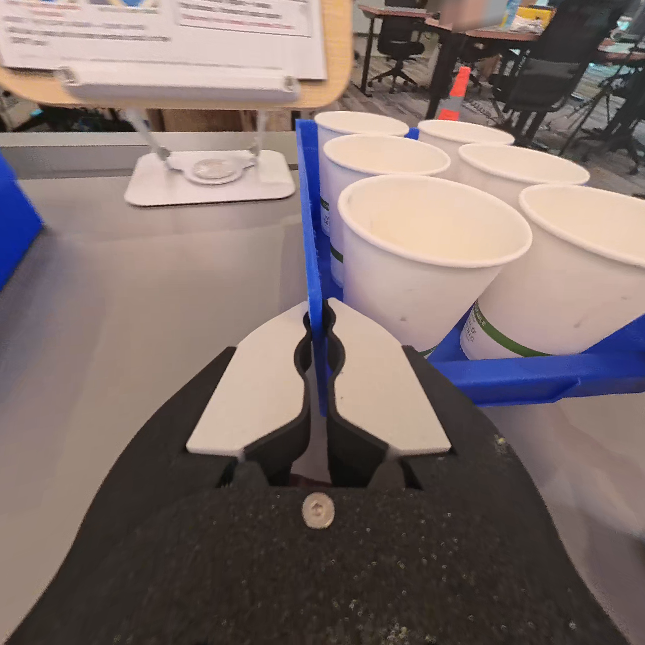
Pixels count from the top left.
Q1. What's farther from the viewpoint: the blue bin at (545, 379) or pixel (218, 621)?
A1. blue bin at (545, 379)

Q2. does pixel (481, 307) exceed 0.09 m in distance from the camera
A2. yep

